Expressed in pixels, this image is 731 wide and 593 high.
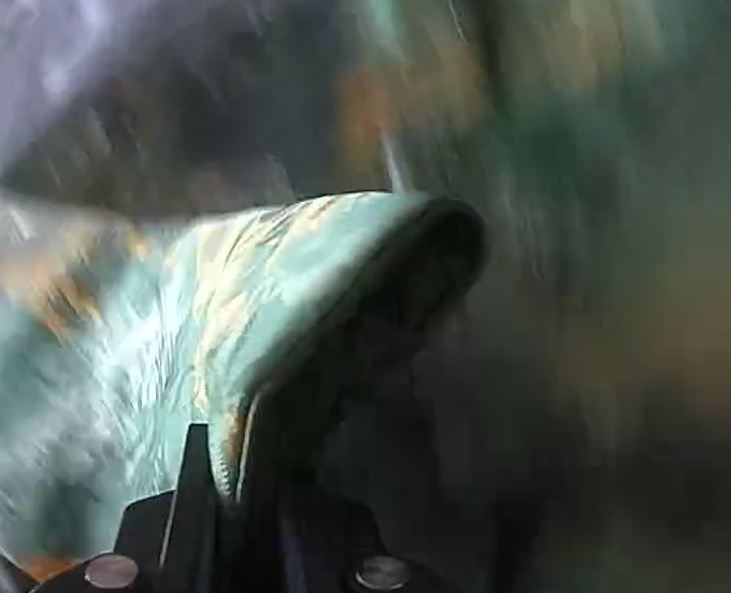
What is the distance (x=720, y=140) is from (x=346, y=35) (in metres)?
0.206

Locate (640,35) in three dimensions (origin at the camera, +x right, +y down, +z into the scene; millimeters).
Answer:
(116, -102, 239)

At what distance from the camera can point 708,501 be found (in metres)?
0.148

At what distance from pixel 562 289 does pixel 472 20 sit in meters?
0.163

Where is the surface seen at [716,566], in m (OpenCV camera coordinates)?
(0.090, 0.066, 0.138)

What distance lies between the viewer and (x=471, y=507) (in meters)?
0.177

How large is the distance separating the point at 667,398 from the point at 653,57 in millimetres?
136

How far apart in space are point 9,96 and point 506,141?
0.522 m

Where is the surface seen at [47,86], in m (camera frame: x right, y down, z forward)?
(-0.273, -0.185, 0.514)

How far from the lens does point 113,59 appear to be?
46.7cm

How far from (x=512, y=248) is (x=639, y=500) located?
3.74 inches

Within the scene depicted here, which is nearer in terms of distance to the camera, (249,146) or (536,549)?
(536,549)

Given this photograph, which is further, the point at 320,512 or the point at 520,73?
the point at 520,73

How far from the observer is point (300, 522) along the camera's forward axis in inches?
3.60

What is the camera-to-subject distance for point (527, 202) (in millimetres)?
227

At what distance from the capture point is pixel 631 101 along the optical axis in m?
0.226

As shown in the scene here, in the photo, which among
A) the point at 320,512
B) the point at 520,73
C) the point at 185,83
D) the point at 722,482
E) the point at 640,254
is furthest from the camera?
the point at 185,83

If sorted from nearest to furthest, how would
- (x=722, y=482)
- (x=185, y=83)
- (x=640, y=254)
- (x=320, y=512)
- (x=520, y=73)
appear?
(x=320, y=512) → (x=722, y=482) → (x=640, y=254) → (x=520, y=73) → (x=185, y=83)

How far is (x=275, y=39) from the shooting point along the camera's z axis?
35.7 cm

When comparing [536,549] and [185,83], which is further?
[185,83]

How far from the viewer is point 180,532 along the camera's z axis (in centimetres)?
8.8

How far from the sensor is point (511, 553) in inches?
6.48

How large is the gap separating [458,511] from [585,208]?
10.5 centimetres
